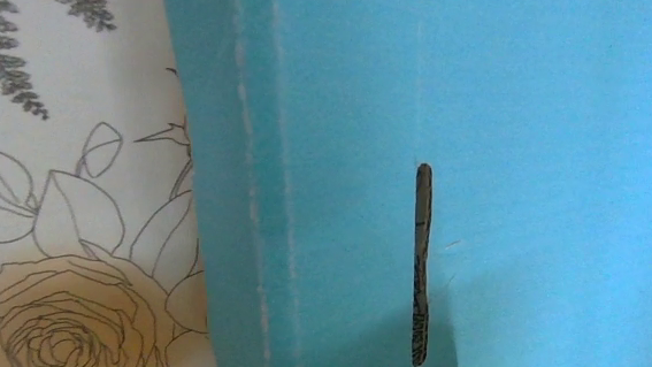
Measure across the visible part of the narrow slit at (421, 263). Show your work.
True span ≈ 4.2 cm
Endpoints: (419, 365), (424, 164)
Apparent span = √((424 - 419)² + (365 - 164)²) = 201 px
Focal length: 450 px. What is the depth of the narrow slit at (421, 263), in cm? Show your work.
Distance from the camera = focal length · true span / apparent span = 450 · 4.2 / 201 = 9.4 cm
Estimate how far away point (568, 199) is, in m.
0.113
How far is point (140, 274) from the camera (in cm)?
9.0
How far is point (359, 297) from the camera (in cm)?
8.3
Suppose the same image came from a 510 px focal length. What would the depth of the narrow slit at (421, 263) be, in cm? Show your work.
Distance from the camera = focal length · true span / apparent span = 510 · 4.2 / 201 = 10.7 cm
